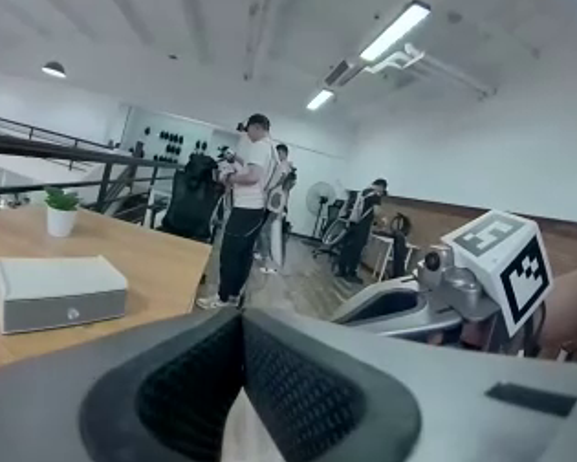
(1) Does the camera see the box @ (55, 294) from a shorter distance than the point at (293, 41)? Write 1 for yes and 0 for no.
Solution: 1
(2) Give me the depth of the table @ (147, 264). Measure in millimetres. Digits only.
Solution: 838
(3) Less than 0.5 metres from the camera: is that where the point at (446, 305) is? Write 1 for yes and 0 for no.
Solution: 1
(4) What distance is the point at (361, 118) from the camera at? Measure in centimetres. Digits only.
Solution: 602.2
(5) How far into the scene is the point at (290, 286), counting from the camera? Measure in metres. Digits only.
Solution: 3.403
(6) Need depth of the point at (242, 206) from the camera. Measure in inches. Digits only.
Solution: 97.8
